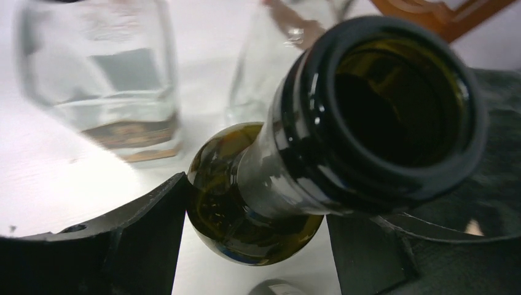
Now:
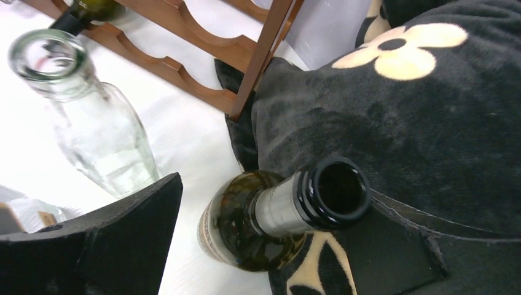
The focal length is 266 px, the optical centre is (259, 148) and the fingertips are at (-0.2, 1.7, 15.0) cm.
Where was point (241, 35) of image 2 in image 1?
[442, 2]
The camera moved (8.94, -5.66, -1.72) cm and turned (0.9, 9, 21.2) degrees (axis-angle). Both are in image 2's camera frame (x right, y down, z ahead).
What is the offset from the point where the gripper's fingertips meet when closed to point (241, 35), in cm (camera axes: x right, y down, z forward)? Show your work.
Same point in image 1: (442, 2)
Lens distortion: small
Corrected for the turn = (442, 2) rotated by (-0.9, -9, -21.2) degrees = (329, -27)
Shift in x = 329 - 241 = 88 px
Pixels from centre = 329 - 259 = 70 px
Depth = (focal length × move right - pixels from centre × move ahead) / shift = (266 × 8.94 - 70 × (-1.72)) / 88 = (2378.04 - (-120.4)) / 88 = 2498.44 / 88 = 28.4 cm
Right of the camera = (x - centre x) × depth / focal length = (241 - 259) × 28.4 / 266 = -1.9 cm
Down from the camera = (y - centre y) × depth / focal length = (35 - 148) × 28.4 / 266 = -12.1 cm
From the fingertips = (right, down, depth) - fingertips = (-1.9, -12.1, 28.4) - (-0.2, 1.7, 15.0) = (-1.7, -13.8, 13.4) cm
Is that point where the fingertips would close? no
